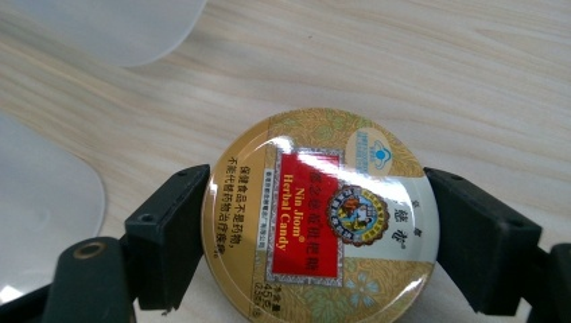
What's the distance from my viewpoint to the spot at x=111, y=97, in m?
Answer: 0.14
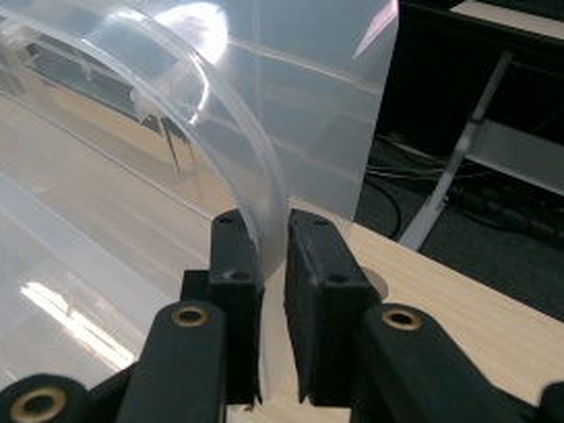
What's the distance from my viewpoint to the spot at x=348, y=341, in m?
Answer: 0.08
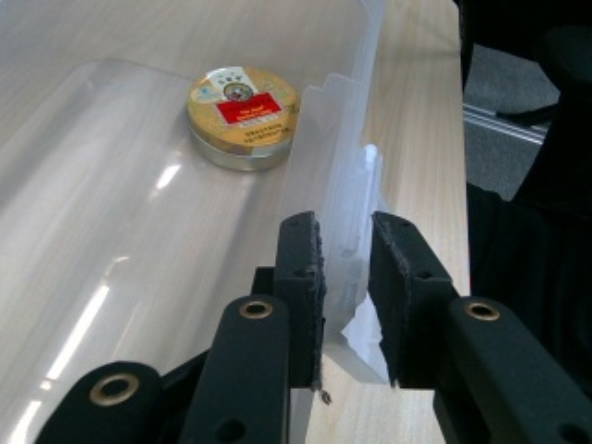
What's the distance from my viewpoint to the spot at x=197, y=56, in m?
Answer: 0.30
